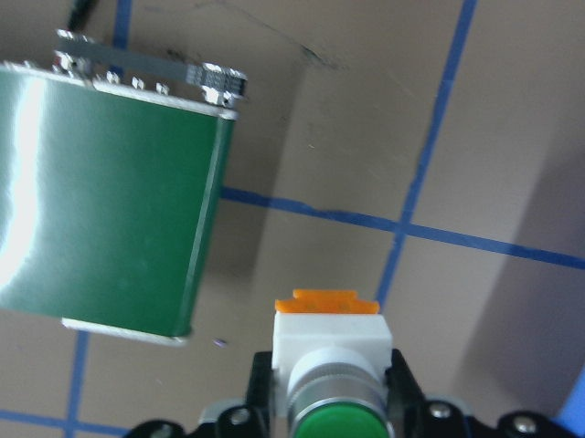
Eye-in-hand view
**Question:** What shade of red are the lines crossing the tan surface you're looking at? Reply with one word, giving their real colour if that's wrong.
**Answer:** Blue

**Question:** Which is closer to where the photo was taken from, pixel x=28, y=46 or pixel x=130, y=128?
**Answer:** Pretty sure it's pixel x=130, y=128.

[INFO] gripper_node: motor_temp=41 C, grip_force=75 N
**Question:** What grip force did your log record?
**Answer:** The log recorded a grip force of 75 N.

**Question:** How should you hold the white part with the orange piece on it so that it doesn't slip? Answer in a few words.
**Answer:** Firmly, by its sides

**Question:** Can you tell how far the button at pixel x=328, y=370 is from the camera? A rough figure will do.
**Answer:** 139 mm, roughly.

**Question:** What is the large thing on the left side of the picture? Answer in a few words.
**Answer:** A green conveyor belt

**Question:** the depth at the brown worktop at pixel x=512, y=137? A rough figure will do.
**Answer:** Roughly 328 mm from the viewpoint.

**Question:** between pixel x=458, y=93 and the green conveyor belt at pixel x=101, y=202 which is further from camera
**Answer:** It's pixel x=458, y=93.

